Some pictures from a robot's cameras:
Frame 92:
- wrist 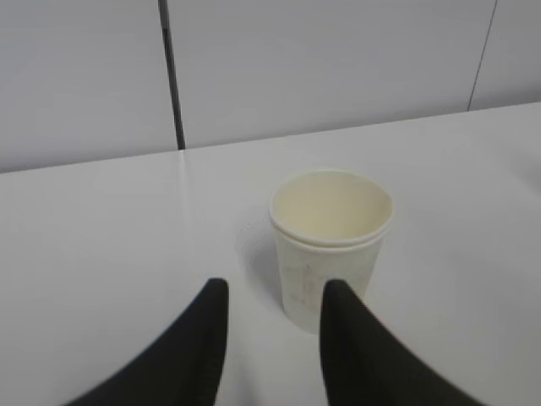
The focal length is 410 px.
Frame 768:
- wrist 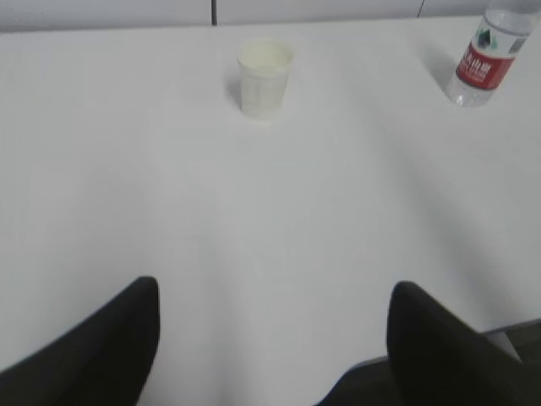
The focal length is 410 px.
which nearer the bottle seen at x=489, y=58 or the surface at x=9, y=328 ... the surface at x=9, y=328
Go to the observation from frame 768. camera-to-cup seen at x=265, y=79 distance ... 47 centimeters
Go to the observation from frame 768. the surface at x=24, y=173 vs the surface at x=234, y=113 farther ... the surface at x=234, y=113
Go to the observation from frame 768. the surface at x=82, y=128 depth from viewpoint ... 50 centimeters
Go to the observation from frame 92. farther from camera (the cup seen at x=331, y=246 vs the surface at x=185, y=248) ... the surface at x=185, y=248
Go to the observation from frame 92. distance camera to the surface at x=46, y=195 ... 38 centimeters
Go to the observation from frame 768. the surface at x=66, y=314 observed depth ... 35 centimeters
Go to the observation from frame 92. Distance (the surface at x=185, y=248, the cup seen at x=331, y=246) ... 15 centimeters
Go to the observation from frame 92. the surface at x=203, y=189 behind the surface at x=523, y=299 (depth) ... 11 centimeters
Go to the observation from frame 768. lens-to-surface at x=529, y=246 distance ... 44 centimeters
